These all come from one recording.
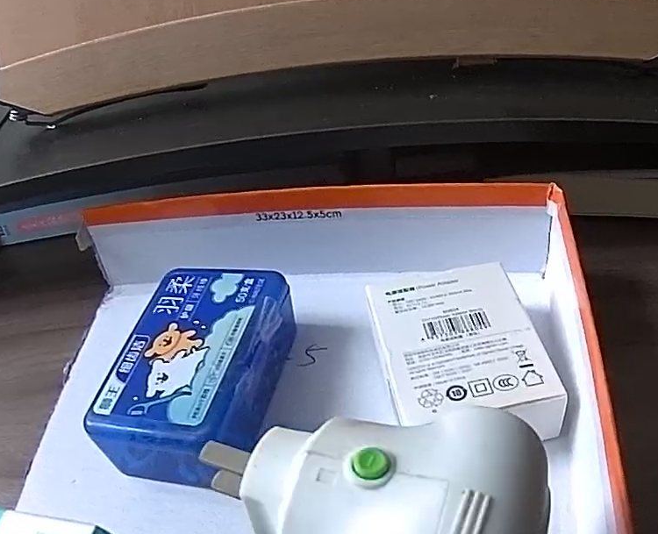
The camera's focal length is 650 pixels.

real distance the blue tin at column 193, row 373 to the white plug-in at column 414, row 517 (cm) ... 14.6
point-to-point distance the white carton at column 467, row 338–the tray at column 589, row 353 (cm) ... 5.1
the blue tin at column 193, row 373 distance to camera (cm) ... 23.3
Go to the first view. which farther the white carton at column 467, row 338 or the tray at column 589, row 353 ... white carton
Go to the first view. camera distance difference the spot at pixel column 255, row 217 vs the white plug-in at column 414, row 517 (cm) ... 20.0
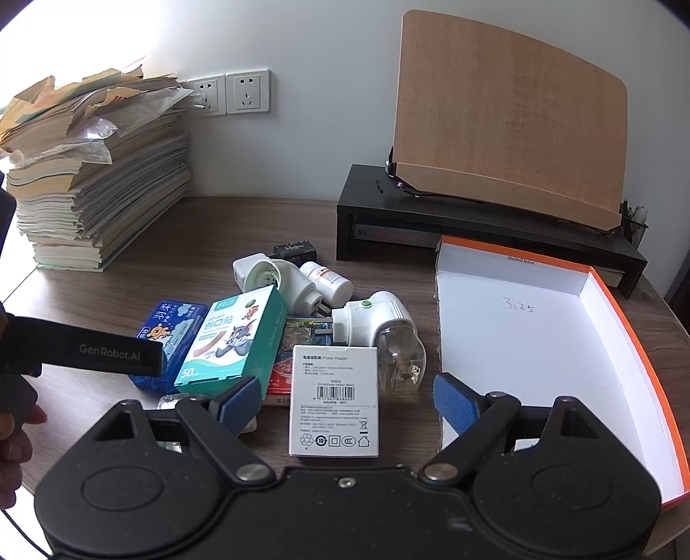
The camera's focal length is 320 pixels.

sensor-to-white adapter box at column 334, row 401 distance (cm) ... 20.2
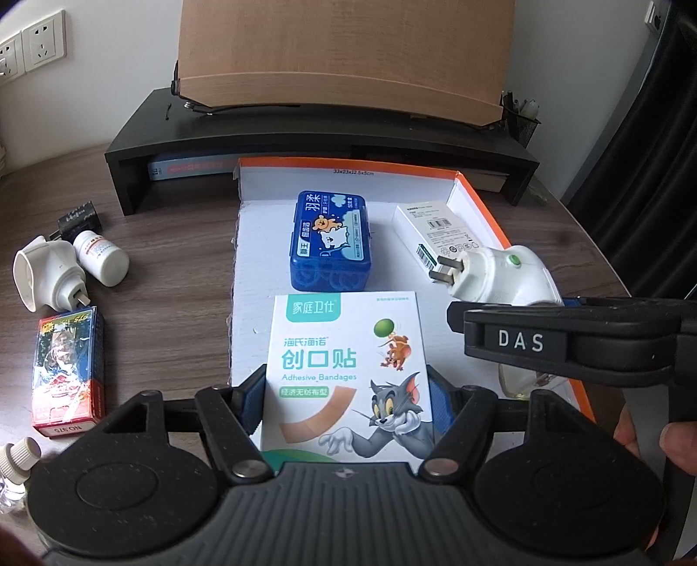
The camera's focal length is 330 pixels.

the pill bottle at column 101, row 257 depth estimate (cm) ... 19.7
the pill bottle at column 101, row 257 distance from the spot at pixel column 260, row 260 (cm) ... 13.3
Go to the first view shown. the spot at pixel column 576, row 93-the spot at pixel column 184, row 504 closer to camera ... spot at pixel column 184, row 504
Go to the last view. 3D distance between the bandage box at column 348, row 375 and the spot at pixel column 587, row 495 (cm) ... 9.9
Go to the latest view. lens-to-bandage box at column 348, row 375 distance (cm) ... 12.8
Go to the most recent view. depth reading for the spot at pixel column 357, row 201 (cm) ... 27.0
